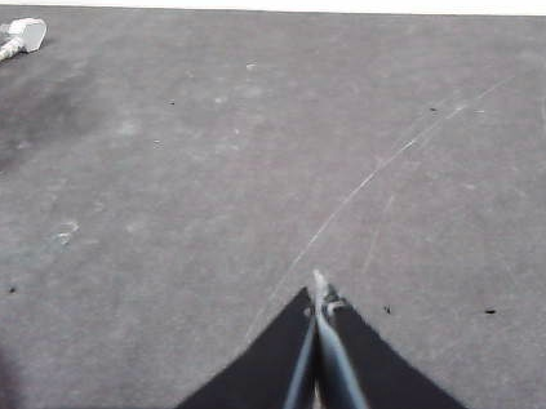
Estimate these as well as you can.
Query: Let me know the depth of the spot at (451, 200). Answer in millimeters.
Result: 381 millimeters
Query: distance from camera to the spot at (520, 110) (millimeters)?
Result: 491 millimeters
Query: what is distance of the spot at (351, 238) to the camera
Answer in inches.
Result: 13.8 inches
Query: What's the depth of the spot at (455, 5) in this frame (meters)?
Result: 0.721 meters
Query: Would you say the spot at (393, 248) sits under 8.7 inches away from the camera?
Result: no
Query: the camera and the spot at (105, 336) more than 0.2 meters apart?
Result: yes
